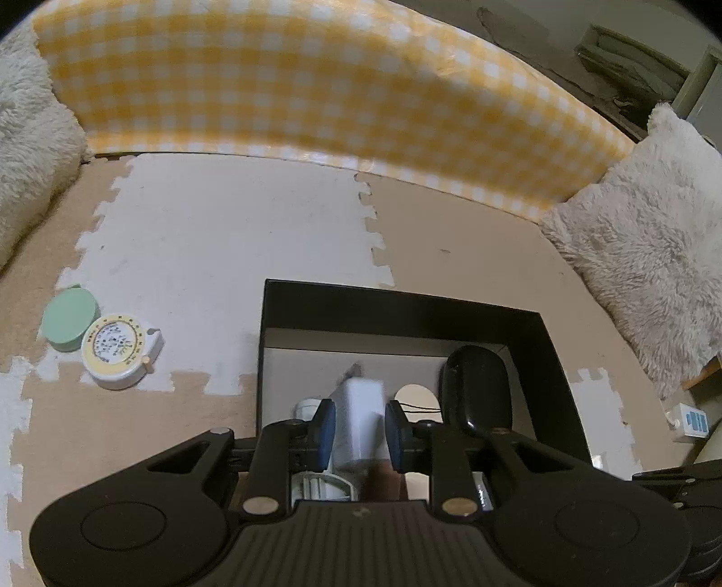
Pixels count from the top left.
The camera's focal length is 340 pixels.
Q: What depth would a depth sensor at the camera report for the spot at column 295, row 51?
A: About 24.0 cm
Q: From where the camera stands, is the spot at column 394, row 125 or the spot at column 159, row 328 closer?
A: The spot at column 159, row 328
Q: Give me the range from the camera to the spot at column 500, row 283.
A: About 35.4 cm
Q: Which sits further from the lens, the spot at column 299, row 79 or the spot at column 94, row 347?
A: The spot at column 299, row 79
Q: Depth reading at the spot at column 275, row 192?
A: About 32.7 cm
